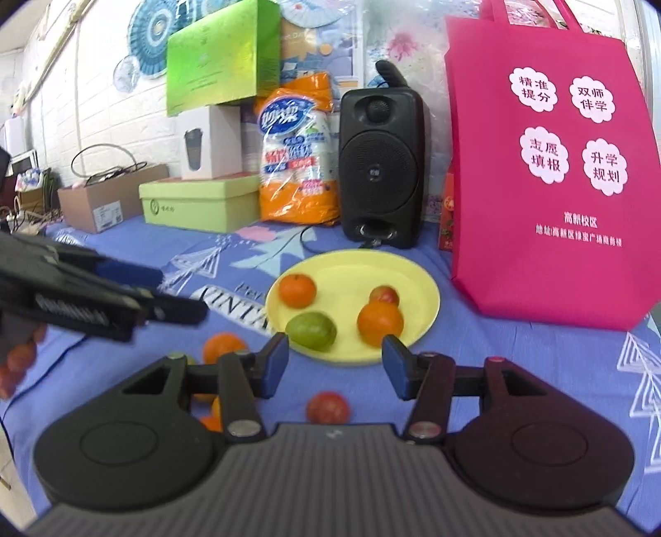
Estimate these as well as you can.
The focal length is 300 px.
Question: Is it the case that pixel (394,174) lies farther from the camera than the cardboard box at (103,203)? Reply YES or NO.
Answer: NO

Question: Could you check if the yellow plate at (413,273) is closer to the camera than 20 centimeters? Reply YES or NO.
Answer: NO

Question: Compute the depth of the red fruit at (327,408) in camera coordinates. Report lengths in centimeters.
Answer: 19.7 centimeters

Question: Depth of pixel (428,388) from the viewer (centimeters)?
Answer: 7.3 centimeters

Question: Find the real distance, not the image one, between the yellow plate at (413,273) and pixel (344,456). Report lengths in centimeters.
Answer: 32.5 centimeters

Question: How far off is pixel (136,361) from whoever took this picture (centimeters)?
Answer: 25.6 centimeters

